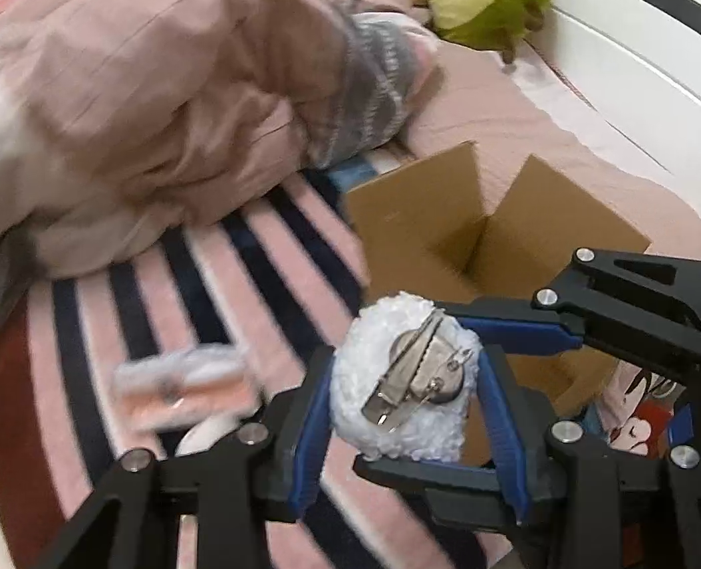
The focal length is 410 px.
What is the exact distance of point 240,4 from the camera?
12.48 inches

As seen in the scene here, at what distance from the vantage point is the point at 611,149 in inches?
21.30

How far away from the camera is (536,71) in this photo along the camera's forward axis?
2.081ft

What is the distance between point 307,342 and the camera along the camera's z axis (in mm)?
361

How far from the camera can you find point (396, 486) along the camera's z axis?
3.86 inches

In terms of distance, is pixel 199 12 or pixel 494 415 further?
pixel 199 12

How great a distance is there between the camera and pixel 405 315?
0.374 feet

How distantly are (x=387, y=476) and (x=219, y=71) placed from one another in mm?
390

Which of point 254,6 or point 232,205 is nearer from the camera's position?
point 254,6

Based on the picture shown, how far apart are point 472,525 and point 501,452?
22 mm

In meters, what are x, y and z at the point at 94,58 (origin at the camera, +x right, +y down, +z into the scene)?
(-0.218, -0.174, 0.247)

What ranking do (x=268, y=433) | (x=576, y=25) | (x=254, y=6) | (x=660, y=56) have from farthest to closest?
(x=576, y=25), (x=660, y=56), (x=254, y=6), (x=268, y=433)

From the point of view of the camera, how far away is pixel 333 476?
289 mm

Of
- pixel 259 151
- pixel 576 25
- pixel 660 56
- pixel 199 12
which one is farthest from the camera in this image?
pixel 576 25

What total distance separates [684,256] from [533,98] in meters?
0.39

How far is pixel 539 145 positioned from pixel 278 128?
36.8cm

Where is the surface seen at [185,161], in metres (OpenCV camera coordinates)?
(-0.160, -0.112, 0.353)

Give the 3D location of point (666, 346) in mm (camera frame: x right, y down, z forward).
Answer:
(98, 22, 100)

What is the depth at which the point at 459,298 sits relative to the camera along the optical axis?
0.652 ft

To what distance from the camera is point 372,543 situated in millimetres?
257

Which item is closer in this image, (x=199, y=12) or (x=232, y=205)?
(x=199, y=12)

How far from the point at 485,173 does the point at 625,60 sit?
439 mm

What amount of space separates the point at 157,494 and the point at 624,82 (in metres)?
0.84
